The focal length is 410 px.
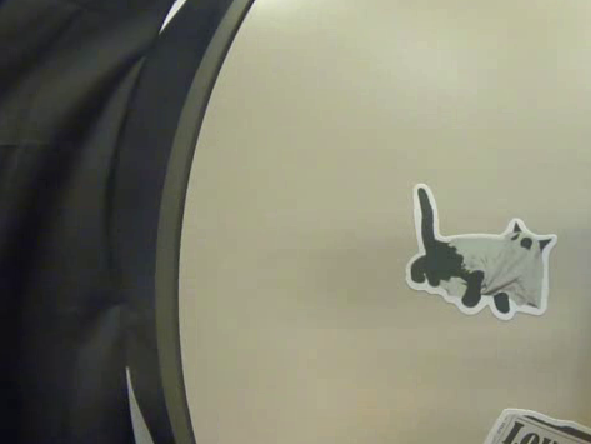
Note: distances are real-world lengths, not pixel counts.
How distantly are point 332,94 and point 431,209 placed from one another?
73 mm

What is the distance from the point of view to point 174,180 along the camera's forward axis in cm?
20.7

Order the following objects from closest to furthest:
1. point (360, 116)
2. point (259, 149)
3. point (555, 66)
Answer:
point (555, 66) → point (360, 116) → point (259, 149)

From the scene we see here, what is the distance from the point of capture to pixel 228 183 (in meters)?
0.19

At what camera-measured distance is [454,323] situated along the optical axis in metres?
0.13

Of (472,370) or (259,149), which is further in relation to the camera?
(259,149)

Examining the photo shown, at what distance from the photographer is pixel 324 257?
0.16 meters

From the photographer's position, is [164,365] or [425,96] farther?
[164,365]

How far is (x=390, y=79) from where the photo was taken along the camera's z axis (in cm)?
15.4

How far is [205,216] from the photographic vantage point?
0.644ft

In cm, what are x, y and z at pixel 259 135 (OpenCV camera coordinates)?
(-1.9, -4.5, 18.5)

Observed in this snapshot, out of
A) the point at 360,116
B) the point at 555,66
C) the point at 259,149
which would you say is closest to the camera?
the point at 555,66

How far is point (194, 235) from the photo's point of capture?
19.9 cm

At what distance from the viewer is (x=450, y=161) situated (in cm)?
13.7

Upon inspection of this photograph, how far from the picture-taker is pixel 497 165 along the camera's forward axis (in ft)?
0.42

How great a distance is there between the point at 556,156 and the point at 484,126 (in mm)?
30

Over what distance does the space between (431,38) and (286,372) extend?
174 mm

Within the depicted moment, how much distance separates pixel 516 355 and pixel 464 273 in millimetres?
40

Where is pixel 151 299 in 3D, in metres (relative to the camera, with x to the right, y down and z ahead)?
(-0.353, 0.179, 0.892)

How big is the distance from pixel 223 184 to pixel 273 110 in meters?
0.04

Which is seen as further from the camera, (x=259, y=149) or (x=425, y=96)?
(x=259, y=149)

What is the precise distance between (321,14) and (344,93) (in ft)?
0.20

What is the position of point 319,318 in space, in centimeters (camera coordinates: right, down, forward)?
(0.9, 4.4, 16.1)
